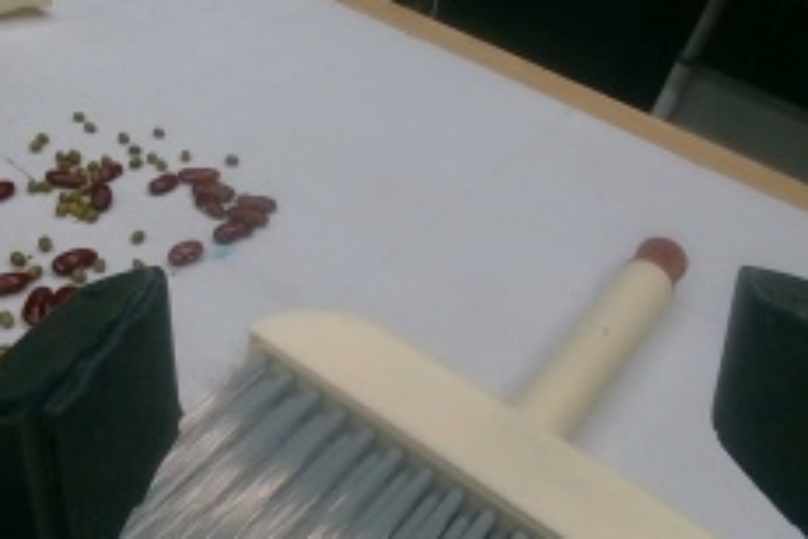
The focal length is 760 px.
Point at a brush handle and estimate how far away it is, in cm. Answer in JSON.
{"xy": [554, 404], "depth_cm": 25.1}
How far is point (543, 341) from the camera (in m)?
0.283
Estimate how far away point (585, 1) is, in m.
1.736
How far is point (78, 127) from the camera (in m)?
0.324
